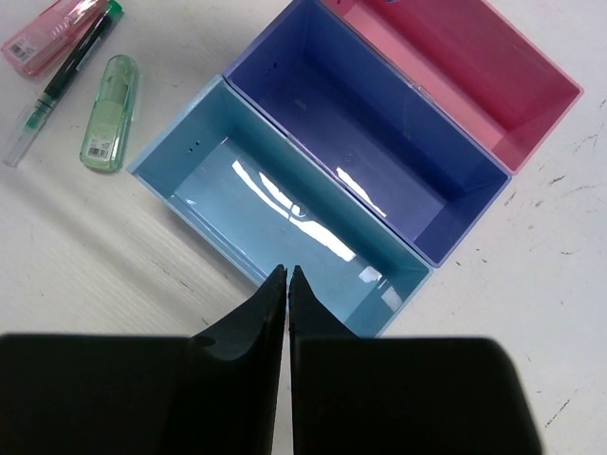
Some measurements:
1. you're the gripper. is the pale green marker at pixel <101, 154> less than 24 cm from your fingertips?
yes
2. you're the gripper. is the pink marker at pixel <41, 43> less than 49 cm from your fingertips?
yes
